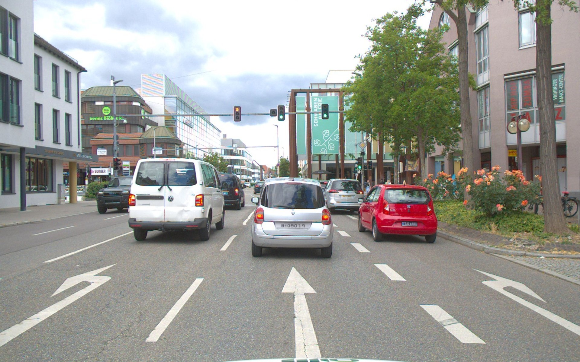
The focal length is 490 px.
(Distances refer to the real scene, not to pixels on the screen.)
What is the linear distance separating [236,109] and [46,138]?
43.7 ft

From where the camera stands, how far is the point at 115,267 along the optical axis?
858 centimetres

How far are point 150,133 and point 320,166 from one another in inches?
1059

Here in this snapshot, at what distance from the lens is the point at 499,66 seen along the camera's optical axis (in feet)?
95.5

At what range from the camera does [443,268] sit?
8.82m

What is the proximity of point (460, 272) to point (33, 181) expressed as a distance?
3145 cm

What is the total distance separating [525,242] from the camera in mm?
10844

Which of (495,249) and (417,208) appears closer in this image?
(495,249)

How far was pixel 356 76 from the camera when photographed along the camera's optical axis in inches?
1220

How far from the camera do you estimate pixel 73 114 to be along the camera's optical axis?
3838 centimetres

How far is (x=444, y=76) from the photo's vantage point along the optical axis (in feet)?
77.6

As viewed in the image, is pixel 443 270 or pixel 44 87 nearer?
pixel 443 270

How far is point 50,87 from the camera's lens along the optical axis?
3465 centimetres

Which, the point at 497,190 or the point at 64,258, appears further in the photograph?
the point at 497,190

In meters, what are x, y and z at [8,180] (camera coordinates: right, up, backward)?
(-17.40, -0.16, -29.62)

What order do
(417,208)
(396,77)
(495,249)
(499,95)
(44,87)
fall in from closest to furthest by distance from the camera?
1. (495,249)
2. (417,208)
3. (396,77)
4. (499,95)
5. (44,87)

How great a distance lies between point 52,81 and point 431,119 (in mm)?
26642

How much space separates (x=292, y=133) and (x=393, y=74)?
140ft

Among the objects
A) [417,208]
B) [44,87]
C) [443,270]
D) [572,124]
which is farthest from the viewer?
[44,87]

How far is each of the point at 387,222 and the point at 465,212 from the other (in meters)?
5.76

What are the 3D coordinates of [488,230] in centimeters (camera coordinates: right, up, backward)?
(516, -134, -1300)

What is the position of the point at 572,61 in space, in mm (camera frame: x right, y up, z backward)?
(14934, 5961, -26197)

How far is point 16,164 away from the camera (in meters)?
30.1
